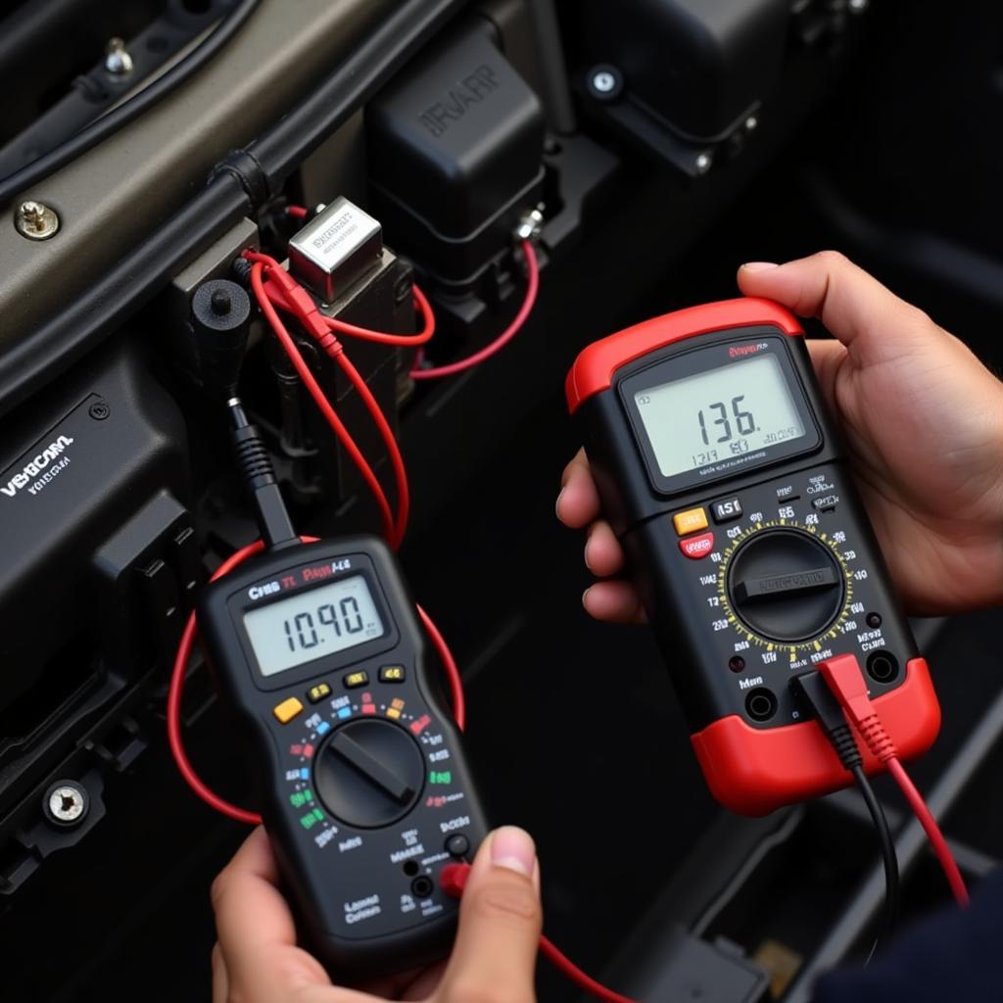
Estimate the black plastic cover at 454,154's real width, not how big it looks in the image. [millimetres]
The black plastic cover at 454,154: about 70 mm.

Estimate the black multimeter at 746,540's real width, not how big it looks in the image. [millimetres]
The black multimeter at 746,540: about 87 mm.

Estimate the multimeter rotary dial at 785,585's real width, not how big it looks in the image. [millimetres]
The multimeter rotary dial at 785,585: about 50 mm.

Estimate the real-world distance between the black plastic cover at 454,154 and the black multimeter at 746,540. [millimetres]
That's roughly 192 mm.

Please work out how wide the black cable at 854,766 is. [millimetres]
That'd be about 4 mm.

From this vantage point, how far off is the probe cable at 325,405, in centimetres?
Around 80.9 cm.

